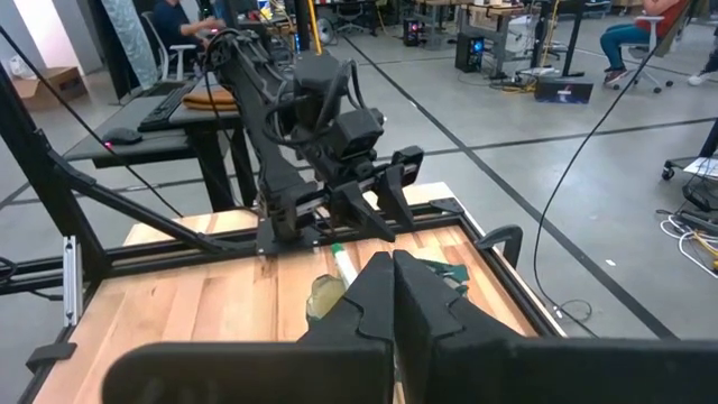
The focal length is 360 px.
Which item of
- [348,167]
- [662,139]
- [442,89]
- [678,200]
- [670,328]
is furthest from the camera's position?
[442,89]

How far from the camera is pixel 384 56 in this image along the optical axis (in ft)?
20.07

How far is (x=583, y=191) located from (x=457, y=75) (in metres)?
3.20

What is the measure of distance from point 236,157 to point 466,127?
2.65 meters

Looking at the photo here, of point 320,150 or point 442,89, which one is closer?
point 320,150

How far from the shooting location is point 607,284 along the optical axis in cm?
176.2

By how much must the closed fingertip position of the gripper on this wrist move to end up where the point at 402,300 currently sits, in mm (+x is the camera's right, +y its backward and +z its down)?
(0, 26, 4)

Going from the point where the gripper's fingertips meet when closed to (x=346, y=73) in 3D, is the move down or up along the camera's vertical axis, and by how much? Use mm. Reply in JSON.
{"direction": "up", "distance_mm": 167}

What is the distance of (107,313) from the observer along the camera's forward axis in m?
0.62

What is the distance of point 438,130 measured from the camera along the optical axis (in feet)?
11.55

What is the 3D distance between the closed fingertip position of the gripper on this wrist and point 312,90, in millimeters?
342

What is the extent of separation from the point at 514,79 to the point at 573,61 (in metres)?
1.09

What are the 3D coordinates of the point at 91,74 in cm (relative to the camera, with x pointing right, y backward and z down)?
(-394.0, -535.7, -192.9)

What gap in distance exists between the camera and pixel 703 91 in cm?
404.2

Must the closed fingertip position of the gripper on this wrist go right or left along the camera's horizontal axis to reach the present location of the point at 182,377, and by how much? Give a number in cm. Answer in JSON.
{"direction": "left", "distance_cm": 2.7}

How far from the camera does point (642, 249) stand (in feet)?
6.42

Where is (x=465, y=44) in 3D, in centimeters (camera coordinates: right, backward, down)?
(156.2, -516.7, -228.3)

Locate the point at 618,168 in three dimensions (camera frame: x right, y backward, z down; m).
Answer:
(1.984, -2.714, -0.265)

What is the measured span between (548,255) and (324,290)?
6.098ft

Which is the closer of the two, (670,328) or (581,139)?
(670,328)

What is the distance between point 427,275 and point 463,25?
235.61 inches

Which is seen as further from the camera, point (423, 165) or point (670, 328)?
point (423, 165)

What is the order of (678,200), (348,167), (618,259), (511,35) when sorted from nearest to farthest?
1. (348,167)
2. (618,259)
3. (678,200)
4. (511,35)

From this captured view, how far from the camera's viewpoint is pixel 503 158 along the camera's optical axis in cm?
296.6

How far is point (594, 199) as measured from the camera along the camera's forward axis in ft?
7.84

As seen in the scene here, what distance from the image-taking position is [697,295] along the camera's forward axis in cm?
167.4

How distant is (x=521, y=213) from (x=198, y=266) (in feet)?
6.87
